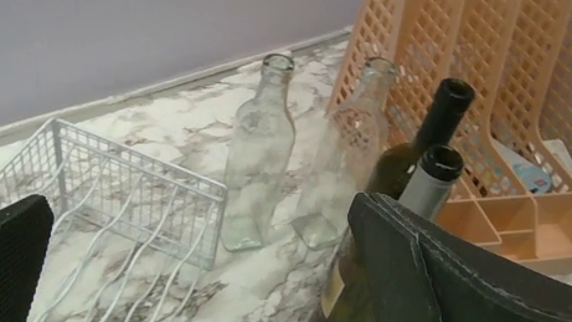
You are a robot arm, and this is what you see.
1. As pictured, is the label seen at (334, 284) to the right or the left of the gripper fingers?
Right.
2. Would the gripper fingertips undershoot the label seen at (334, 284) given a forward move of 200 mm? (Y/N)
N.
